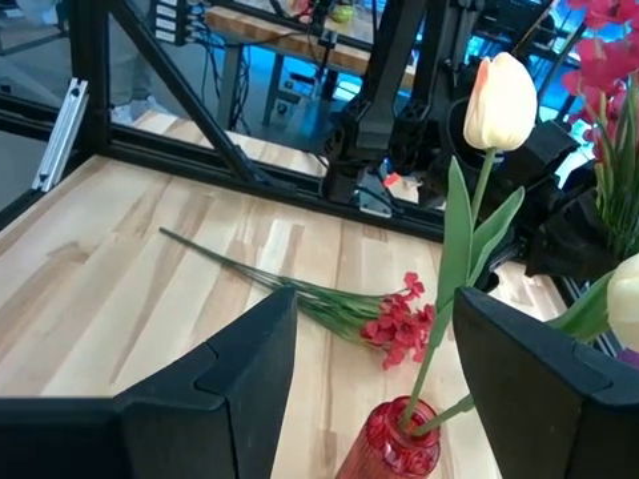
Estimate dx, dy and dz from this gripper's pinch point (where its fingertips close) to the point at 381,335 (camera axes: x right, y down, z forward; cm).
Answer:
(4.9, 8.5, 35.0)

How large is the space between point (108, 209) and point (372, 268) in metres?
0.344

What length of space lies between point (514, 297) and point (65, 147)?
2.091 ft

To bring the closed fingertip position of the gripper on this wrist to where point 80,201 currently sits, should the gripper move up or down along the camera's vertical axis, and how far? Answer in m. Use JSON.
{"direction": "up", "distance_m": 0.064}

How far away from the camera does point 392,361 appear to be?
1.487 ft

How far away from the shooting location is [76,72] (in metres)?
0.568

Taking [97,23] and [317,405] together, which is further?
[97,23]

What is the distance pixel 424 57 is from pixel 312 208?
283mm

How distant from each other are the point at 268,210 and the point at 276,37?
3.777 ft

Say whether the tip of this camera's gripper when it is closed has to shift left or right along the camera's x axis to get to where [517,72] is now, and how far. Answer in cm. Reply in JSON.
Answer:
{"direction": "right", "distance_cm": 7.8}

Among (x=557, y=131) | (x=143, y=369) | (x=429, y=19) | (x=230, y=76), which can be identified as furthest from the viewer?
(x=230, y=76)

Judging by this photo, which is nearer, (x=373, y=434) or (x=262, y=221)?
(x=373, y=434)

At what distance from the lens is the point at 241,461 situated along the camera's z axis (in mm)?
64

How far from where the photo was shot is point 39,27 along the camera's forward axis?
93.39 inches

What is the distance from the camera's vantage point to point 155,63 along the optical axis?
558 millimetres

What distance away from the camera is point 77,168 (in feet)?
1.984

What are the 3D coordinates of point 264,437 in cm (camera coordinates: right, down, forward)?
(-0.9, 3.4, 7.5)

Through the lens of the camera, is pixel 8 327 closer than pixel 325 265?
Yes

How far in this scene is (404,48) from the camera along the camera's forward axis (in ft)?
1.687

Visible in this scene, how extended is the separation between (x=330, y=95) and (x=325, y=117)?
18.8 cm

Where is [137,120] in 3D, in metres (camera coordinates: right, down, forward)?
(-0.308, -0.203, 0.749)

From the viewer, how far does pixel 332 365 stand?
444 millimetres

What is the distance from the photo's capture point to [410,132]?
44.8cm

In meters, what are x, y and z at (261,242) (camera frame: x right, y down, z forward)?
(-0.075, 0.004, 0.571)

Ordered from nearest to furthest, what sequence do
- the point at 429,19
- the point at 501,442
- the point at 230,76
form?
the point at 501,442 < the point at 429,19 < the point at 230,76

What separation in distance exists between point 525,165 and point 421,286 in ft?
0.752

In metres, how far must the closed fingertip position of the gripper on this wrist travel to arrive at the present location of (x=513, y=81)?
0.150
